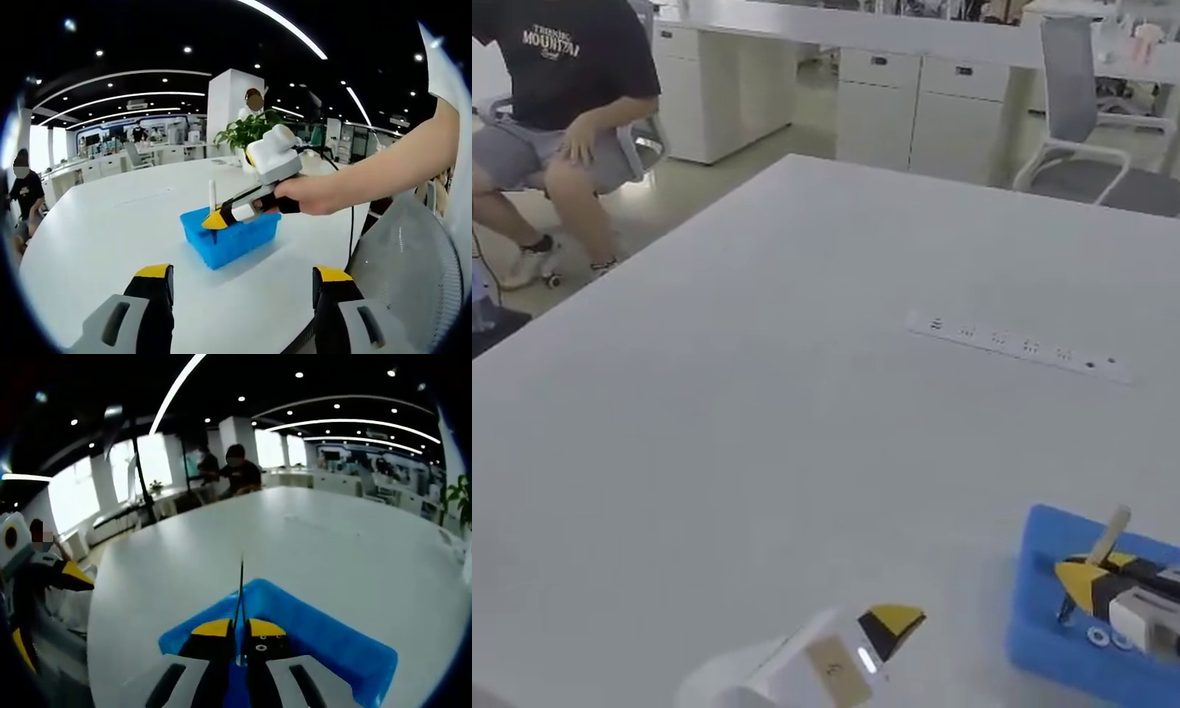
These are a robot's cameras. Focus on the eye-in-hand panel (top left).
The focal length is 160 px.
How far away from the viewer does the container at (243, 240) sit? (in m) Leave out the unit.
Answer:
0.250
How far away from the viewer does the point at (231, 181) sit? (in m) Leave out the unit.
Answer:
0.678
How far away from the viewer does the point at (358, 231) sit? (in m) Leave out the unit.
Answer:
0.325
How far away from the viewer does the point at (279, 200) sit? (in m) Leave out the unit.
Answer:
0.234
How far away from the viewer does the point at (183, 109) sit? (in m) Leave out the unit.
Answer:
4.466
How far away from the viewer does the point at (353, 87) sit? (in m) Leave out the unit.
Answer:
2.328
